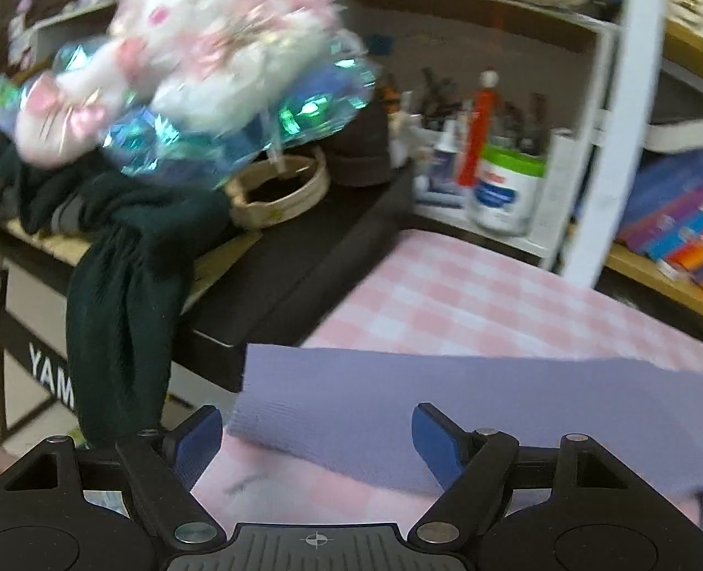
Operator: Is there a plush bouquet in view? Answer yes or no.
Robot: yes
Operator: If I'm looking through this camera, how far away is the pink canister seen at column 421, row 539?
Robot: no pink canister visible
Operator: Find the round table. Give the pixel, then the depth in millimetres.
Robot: round table not found
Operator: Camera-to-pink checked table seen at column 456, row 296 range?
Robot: 340 millimeters
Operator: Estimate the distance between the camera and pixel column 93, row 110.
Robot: 238 millimeters
